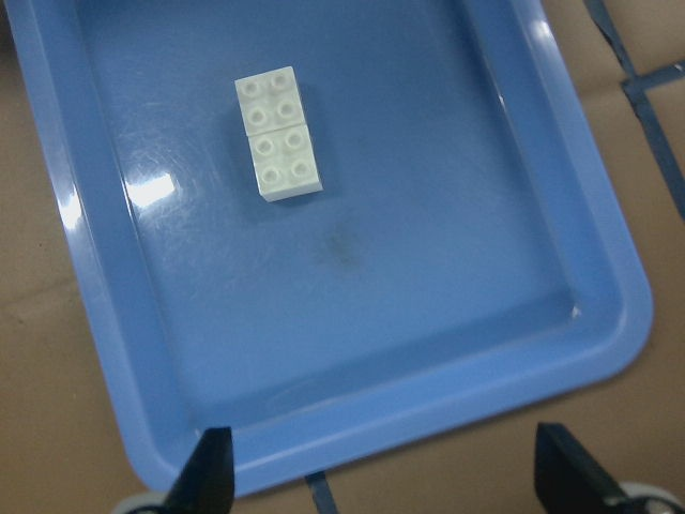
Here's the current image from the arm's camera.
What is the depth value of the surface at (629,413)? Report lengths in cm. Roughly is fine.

Approximately 26cm.

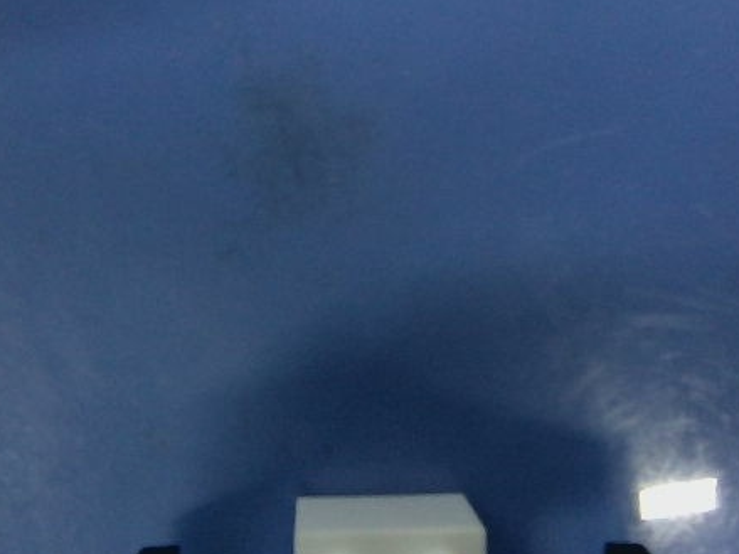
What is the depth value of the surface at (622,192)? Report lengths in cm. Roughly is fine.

Approximately 15cm.

